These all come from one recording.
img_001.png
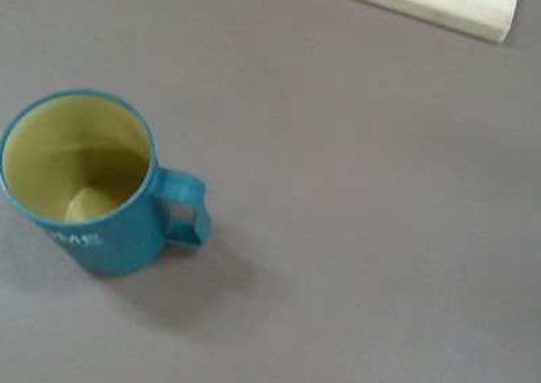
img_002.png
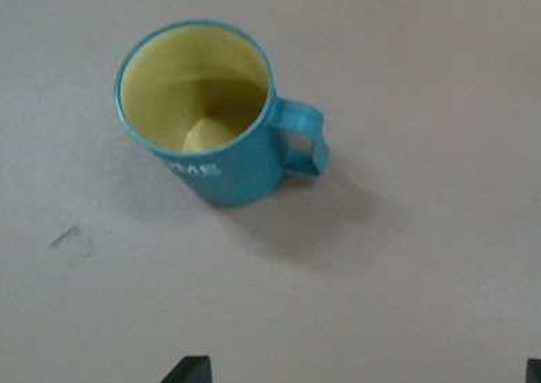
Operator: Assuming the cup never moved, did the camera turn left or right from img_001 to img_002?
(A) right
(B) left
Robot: B
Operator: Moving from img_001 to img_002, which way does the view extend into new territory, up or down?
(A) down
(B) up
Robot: A
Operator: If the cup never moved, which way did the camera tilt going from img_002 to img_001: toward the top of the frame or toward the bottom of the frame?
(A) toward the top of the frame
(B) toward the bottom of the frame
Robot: A
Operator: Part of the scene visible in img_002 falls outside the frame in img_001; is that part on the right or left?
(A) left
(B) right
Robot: A
